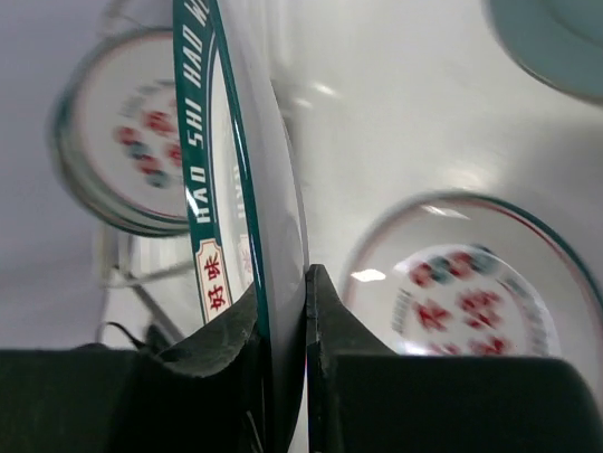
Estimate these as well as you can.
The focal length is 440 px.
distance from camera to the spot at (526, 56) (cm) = 24
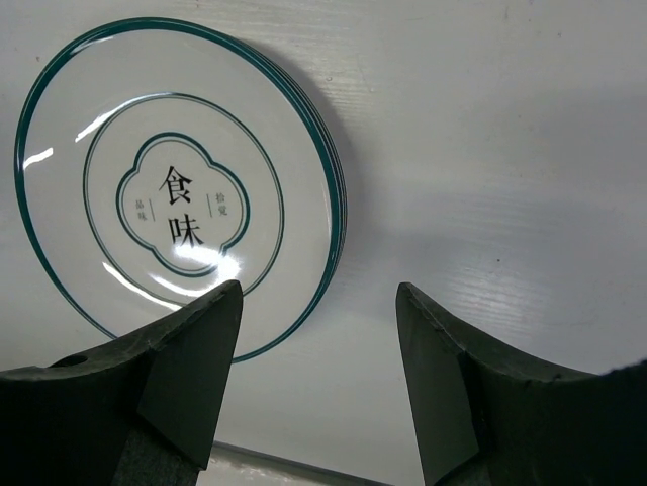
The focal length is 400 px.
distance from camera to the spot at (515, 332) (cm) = 25
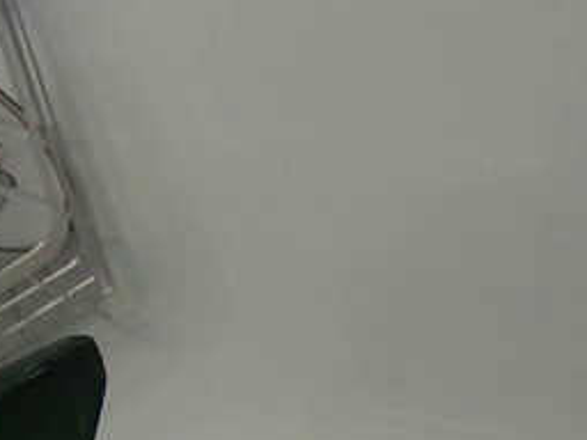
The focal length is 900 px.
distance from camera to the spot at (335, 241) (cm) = 59
